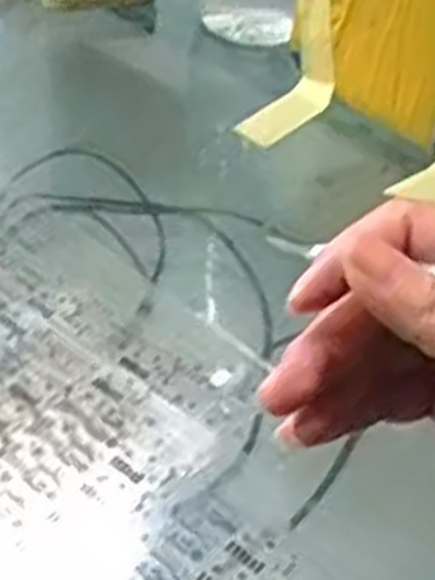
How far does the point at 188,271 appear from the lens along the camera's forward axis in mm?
665

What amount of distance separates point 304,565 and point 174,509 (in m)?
0.039

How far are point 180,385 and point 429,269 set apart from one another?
91 mm

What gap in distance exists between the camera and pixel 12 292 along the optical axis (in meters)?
0.380

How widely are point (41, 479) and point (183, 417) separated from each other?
0.160 feet

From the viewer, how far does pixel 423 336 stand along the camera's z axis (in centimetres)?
29.1

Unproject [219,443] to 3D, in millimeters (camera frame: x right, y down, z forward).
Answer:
(0, 46, 336)

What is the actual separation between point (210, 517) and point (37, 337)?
0.090m

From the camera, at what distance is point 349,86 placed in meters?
0.486

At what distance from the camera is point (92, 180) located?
657mm

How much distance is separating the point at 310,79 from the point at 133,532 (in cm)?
26.4

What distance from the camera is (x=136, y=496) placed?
31.7 cm

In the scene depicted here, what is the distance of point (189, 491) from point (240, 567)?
0.028 m

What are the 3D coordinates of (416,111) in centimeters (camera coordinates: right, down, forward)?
(8.4, -7.6, 46.2)

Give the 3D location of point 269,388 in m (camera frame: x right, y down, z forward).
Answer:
(0.014, 0.027, 0.307)

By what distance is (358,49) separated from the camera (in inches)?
18.58

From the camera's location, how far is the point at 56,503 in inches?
12.34

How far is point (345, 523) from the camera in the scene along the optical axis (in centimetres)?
45.6
